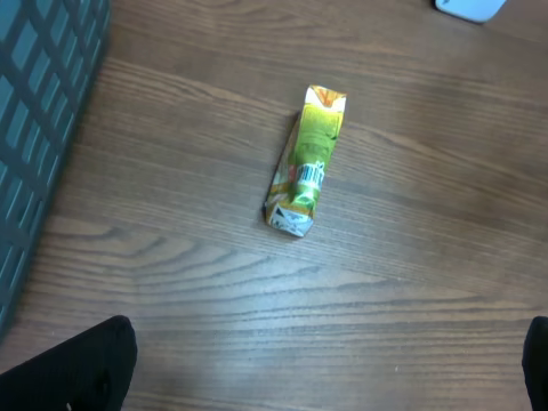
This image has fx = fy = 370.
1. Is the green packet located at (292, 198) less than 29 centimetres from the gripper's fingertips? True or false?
true
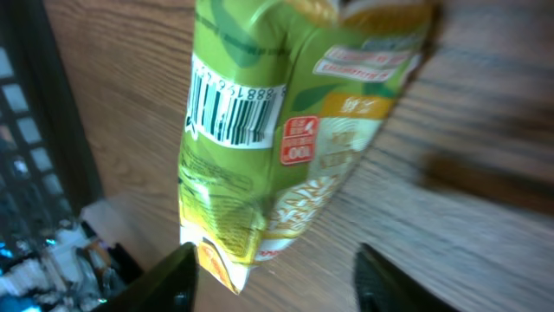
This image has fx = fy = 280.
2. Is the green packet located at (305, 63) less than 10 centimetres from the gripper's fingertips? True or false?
true
